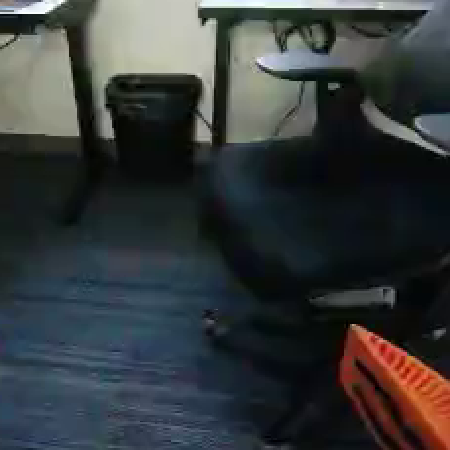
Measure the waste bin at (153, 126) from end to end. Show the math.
Real size ≈ 43.2 cm
Endpoints: (153, 73), (153, 181)
Size in pixels = 181 - 73 = 108 px
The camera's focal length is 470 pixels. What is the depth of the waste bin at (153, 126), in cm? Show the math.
Depth = focal length × real size / size in pixels = 470 × 43.2 / 108 = 188.0 cm
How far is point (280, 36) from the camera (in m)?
1.71
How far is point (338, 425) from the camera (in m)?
1.07
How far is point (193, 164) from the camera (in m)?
2.05
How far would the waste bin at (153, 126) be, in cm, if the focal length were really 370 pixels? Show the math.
Depth = focal length × real size / size in pixels = 370 × 43.2 / 108 = 148.0 cm
